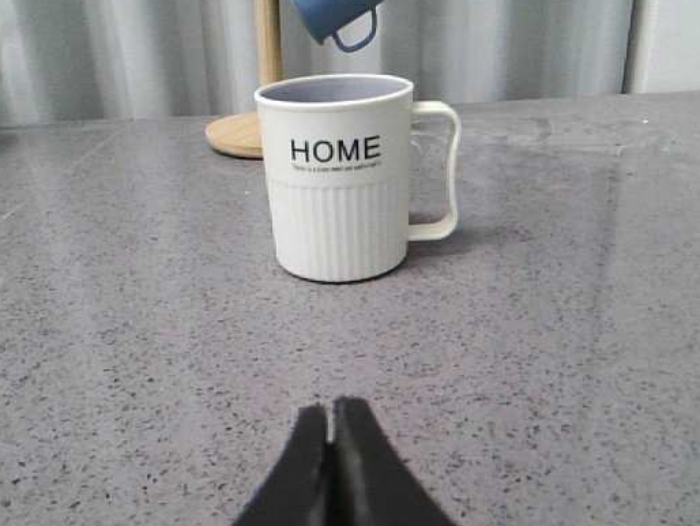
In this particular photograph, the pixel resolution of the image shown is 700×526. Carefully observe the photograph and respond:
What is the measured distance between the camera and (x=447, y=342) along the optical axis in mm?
301

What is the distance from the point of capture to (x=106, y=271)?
38.1 cm

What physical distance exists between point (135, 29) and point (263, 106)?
0.471 meters

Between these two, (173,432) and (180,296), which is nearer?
(173,432)

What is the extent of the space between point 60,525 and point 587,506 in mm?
166

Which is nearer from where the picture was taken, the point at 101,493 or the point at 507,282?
the point at 101,493

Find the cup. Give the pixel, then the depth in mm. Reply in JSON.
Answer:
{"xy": [339, 180], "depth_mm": 332}

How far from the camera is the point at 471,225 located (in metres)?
0.426

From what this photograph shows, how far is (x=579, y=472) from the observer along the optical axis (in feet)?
0.742

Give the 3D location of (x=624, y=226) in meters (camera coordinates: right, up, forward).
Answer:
(0.166, 0.022, 0.414)

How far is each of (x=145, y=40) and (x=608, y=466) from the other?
26.30 inches

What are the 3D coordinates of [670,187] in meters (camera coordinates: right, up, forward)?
(0.221, 0.052, 0.474)

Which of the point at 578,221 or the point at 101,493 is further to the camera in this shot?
the point at 578,221

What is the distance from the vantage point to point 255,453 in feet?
0.781

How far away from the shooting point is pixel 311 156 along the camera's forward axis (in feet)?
1.074

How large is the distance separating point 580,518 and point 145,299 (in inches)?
9.27

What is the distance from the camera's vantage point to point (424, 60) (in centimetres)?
75.9

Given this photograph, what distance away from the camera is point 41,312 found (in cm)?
33.9
